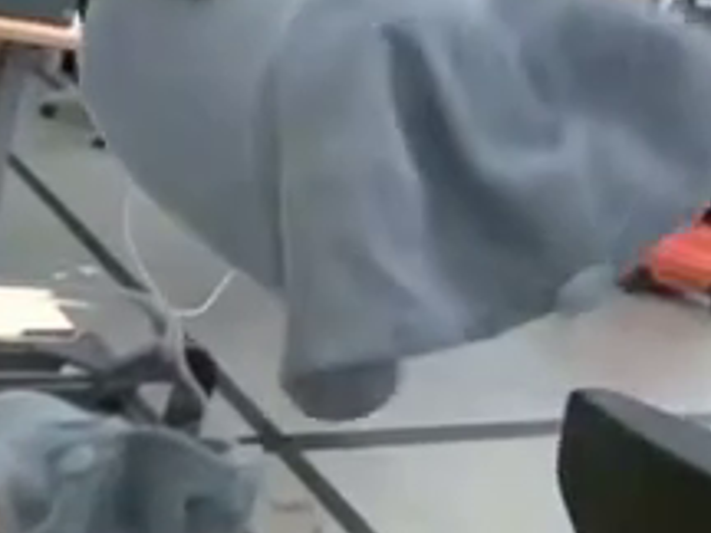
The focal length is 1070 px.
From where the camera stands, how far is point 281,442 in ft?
8.307

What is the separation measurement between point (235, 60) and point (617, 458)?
0.270 metres

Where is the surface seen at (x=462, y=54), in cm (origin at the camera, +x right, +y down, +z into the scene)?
(3.0, -6.5, 33.4)

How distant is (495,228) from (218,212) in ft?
0.296

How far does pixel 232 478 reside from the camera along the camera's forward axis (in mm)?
483

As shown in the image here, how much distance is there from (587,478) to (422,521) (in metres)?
2.389

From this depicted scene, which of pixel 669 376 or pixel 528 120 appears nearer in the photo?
pixel 528 120

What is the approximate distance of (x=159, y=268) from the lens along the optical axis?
3.174 meters

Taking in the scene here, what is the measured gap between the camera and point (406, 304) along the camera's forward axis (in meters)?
0.329

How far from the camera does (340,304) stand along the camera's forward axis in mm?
327

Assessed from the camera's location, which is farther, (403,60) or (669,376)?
(669,376)

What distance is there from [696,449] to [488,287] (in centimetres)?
25.0

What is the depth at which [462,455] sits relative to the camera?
2.765 m

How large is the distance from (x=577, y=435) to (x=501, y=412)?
2.989 metres

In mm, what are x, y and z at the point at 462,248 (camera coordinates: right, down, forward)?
(31, -6, 339)

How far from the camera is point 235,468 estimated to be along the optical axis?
19.16 inches

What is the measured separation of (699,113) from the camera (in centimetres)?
34.8

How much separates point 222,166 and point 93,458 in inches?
7.43

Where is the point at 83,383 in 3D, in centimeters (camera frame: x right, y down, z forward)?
(-19.2, 8.3, 72.6)

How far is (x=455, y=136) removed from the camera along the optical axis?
0.331 m
